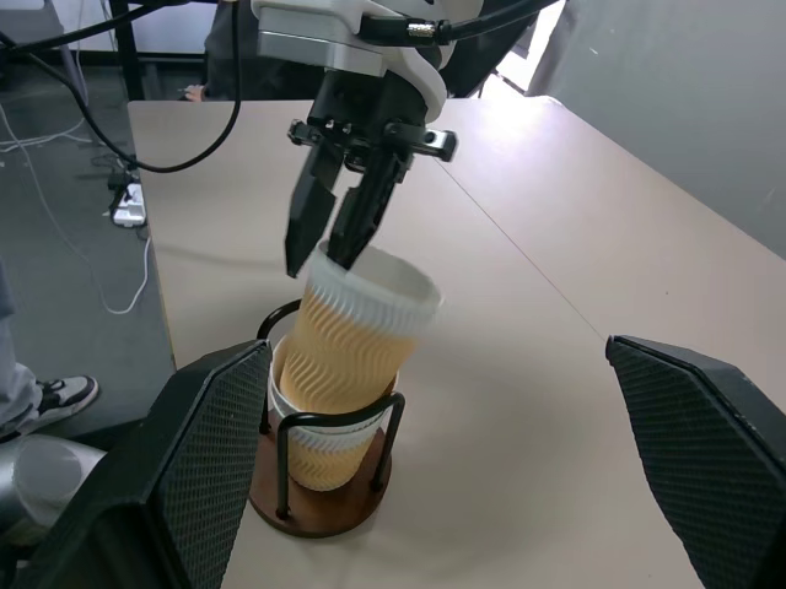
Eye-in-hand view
> For a two-finger grasp, how wide is the paper cup seen at (364, 315)? (Unit: cm) No need to be exact.
about 6 cm
> I need the length of the paper cup seen at (364, 315). (Unit: cm) No need to be exact.
about 9 cm
> Work out how far the paper cup seen at (364, 315) is from the camera's viewpoint. (Unit: cm) No need to be exact.
about 22 cm
